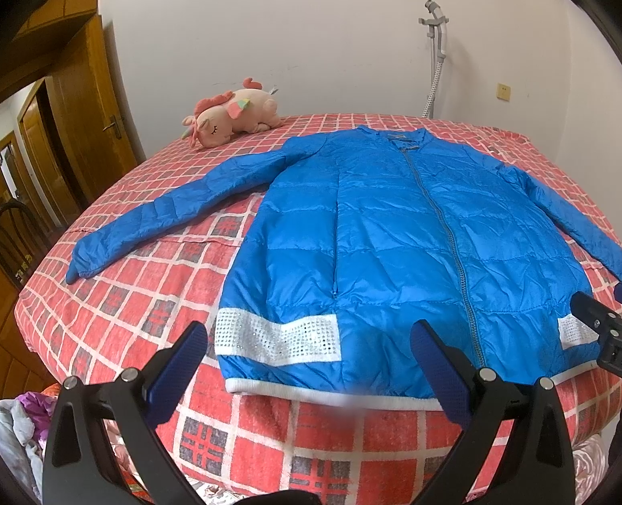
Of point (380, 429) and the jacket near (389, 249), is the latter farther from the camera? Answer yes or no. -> yes
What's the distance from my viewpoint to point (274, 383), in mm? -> ~160 millimeters
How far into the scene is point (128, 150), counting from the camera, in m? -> ~1.350 meters
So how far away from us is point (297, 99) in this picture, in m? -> ~1.113 meters
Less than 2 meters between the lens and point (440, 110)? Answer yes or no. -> yes
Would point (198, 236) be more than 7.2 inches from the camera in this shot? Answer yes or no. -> yes
